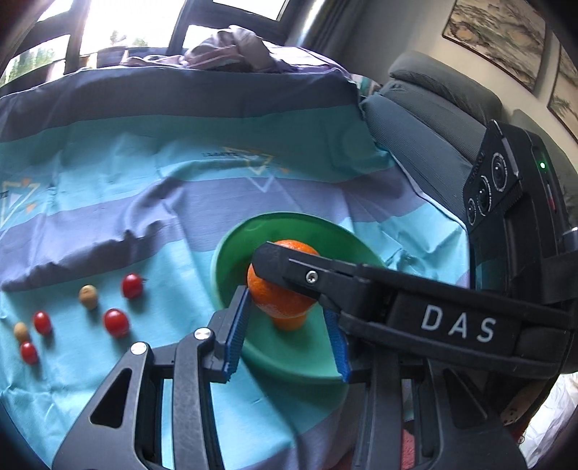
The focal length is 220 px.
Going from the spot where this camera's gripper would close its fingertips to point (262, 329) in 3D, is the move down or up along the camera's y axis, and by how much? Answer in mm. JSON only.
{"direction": "down", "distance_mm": 68}

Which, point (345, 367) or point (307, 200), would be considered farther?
point (307, 200)

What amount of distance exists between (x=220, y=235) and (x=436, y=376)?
0.309 meters

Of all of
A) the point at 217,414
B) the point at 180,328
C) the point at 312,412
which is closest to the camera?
the point at 217,414

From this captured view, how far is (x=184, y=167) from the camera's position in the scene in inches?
14.71

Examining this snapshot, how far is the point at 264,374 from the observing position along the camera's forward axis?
0.575 ft

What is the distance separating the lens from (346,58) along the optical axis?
1016 mm

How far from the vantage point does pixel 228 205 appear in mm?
366

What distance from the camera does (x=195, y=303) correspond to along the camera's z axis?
0.656ft

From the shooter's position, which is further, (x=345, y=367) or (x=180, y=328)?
(x=180, y=328)

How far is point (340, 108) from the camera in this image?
0.596m

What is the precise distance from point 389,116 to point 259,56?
0.520 metres

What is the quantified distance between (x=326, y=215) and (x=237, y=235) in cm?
26.2

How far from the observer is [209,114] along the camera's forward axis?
0.495m

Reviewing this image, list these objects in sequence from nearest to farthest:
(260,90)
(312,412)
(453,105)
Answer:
(312,412) < (260,90) < (453,105)

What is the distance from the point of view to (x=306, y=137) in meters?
0.602

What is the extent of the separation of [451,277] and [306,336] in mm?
432

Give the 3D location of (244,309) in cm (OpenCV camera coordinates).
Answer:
(-2.2, 3.5, 10.3)

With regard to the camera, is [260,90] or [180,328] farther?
[260,90]

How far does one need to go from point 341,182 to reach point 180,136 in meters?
0.454

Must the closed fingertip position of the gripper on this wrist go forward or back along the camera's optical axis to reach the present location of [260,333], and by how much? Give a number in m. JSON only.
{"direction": "forward", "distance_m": 0.096}

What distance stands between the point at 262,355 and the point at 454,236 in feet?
1.830

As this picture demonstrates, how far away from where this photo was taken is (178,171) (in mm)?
360

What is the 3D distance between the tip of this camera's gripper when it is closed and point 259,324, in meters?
0.125

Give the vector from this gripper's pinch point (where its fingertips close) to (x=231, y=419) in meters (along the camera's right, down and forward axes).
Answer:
(-0.050, 0.124, 0.009)

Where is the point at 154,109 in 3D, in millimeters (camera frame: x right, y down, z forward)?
(-325, -305, 396)

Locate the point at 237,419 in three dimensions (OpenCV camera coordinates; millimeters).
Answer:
(-45, 159, 140)
